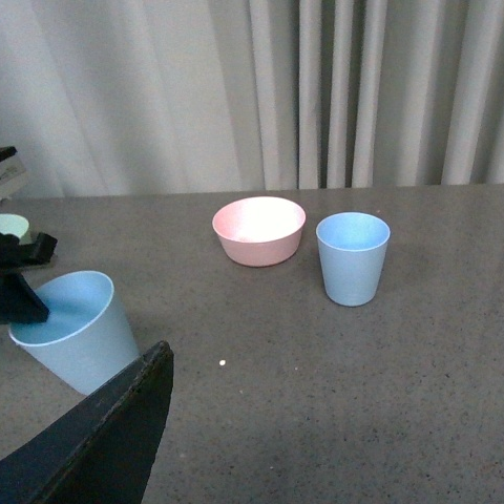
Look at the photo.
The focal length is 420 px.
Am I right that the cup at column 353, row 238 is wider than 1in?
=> yes
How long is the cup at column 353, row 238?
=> approximately 4.0in
